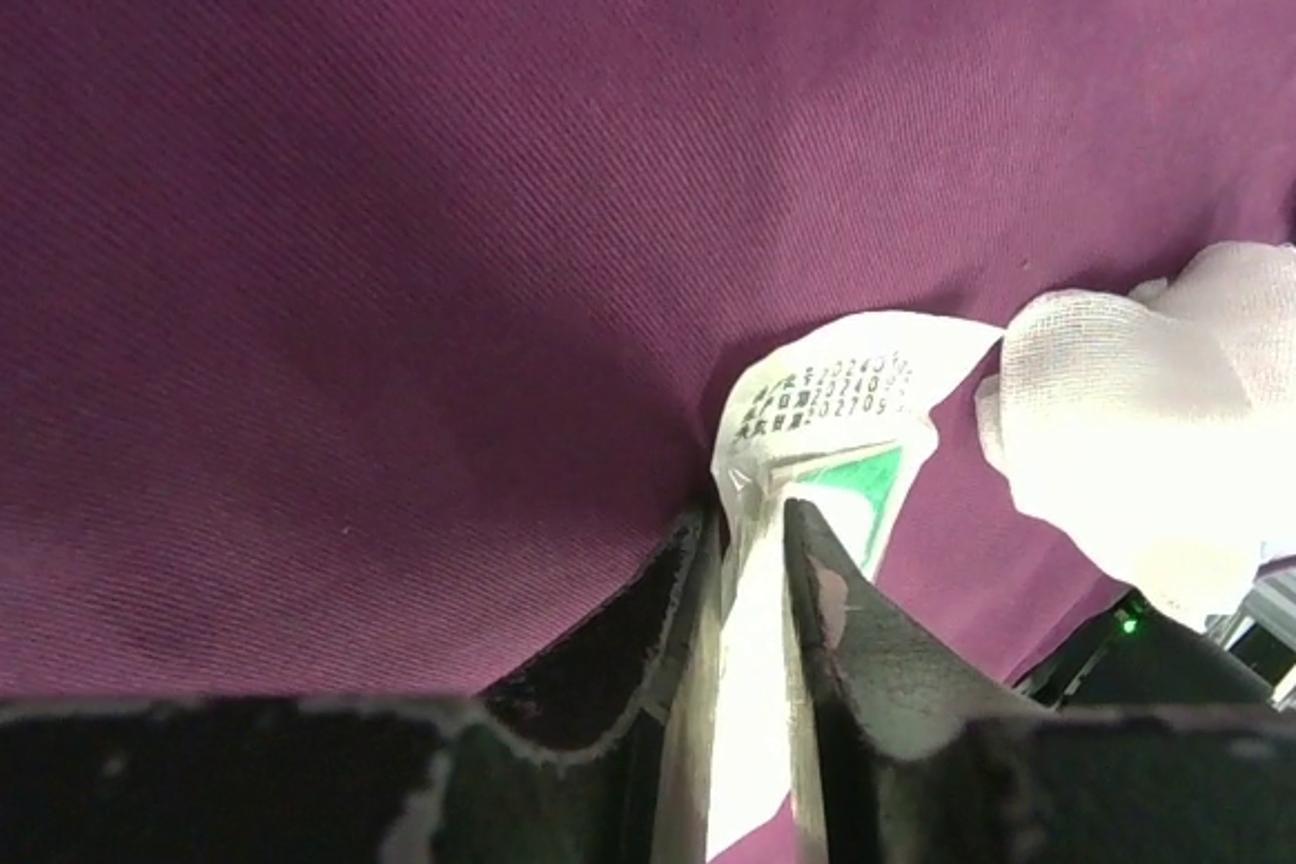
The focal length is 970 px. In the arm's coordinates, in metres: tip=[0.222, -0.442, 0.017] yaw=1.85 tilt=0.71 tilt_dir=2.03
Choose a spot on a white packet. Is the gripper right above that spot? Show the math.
White packet: at (825, 428)
Spot straight below the gripper: (737, 510)
Offset right in the picture: about 0.016 m
Offset up in the picture: about 0.010 m
Picture right, in the arm's axes = (cos(yaw), sin(yaw)) = (cos(1.85), sin(1.85)) = (-0.276, 0.961)
Picture up, in the arm's axes = (-sin(yaw), cos(yaw)) = (-0.961, -0.276)
Move = offset right * picture right + offset up * picture up = 0.016 * (-0.276, 0.961) + 0.010 * (-0.961, -0.276) = (-0.014, 0.013) m
Target = tip + move = (0.222, -0.442) + (-0.014, 0.013) = (0.208, -0.429) m
Distance to move = sqrt((-0.014)^2 + 0.013^2) = 0.019 m
Lined up (within 0.02 m)? 0.019 < 0.02, so yes
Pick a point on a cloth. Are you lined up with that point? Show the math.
Cloth: at (346, 172)
Spot straight below the gripper: (737, 510)
Offset right in the picture: about -0.040 m
Offset up in the picture: about 0.077 m
Picture right, in the arm's axes = (cos(yaw), sin(yaw)) = (cos(1.85), sin(1.85)) = (-0.276, 0.961)
Picture up, in the arm's axes = (-sin(yaw), cos(yaw)) = (-0.961, -0.276)
Move = offset right * picture right + offset up * picture up = -0.040 * (-0.276, 0.961) + 0.077 * (-0.961, -0.276) = (-0.063, -0.060) m
Target = tip + move = (0.222, -0.442) + (-0.063, -0.060) = (0.159, -0.502) m
Distance to move = sqrt((-0.063)^2 + (-0.060)^2) = 0.087 m
Lined up (within 0.02 m)? 0.087 >= 0.02, so no
